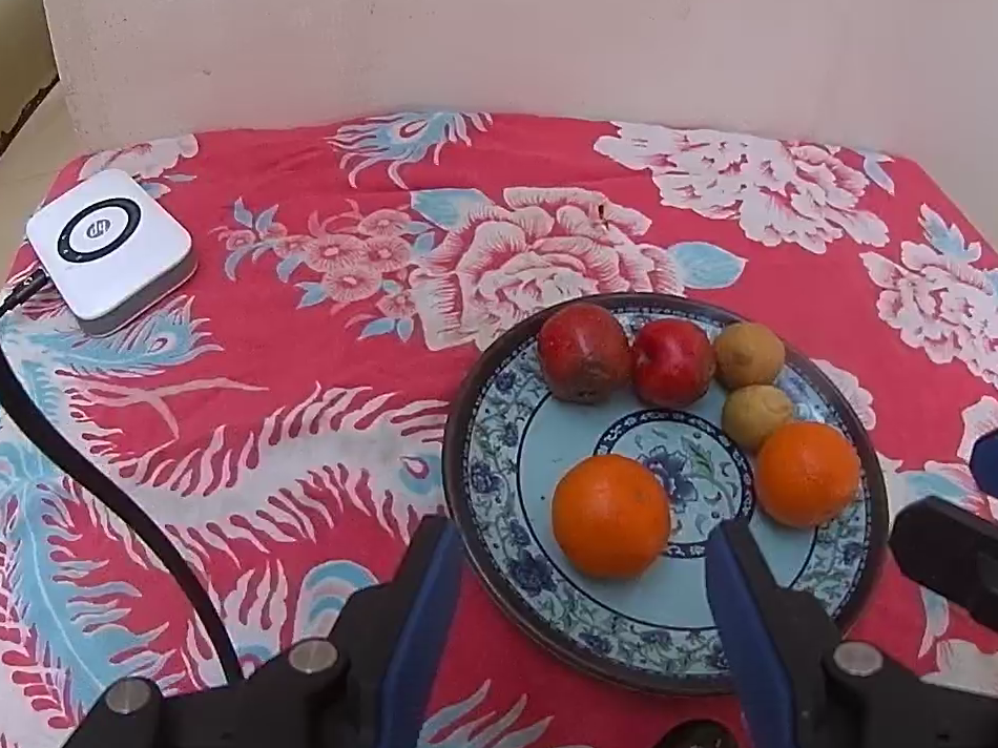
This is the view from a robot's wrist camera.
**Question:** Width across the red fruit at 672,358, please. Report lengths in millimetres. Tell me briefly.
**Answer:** About 27 millimeters across.

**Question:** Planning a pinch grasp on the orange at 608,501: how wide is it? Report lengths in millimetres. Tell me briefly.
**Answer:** Roughly 32 millimeters.

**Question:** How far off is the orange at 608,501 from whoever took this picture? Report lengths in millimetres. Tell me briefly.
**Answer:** Roughly 166 millimeters.

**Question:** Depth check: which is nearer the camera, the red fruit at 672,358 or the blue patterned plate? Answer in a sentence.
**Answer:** The blue patterned plate is closest.

